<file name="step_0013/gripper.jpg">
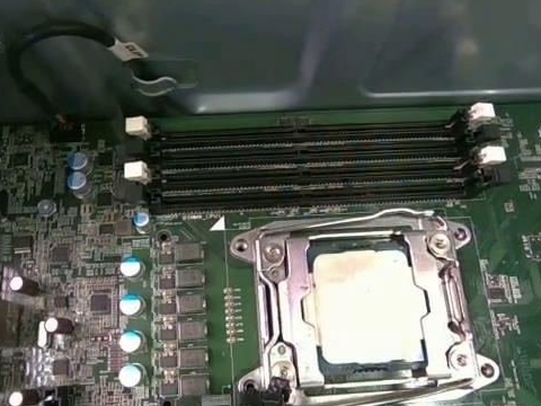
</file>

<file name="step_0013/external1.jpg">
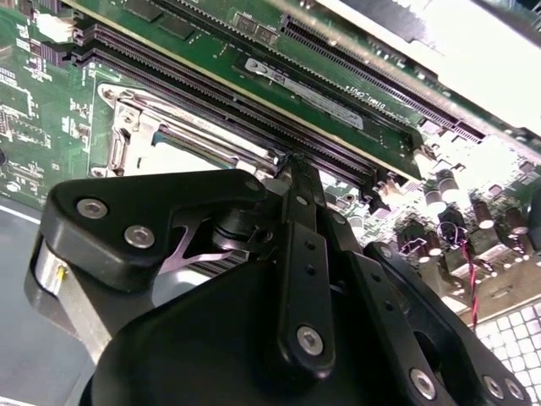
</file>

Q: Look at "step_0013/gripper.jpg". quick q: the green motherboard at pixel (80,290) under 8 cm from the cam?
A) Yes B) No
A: B
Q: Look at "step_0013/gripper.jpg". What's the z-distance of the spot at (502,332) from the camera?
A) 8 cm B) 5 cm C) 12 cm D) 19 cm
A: D
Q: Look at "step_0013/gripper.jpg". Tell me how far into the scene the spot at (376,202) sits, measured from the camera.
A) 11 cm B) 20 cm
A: B
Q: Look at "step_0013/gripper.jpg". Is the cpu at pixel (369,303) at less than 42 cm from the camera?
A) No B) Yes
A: B
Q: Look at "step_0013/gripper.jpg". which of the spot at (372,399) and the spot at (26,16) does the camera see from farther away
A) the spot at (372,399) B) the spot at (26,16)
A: A
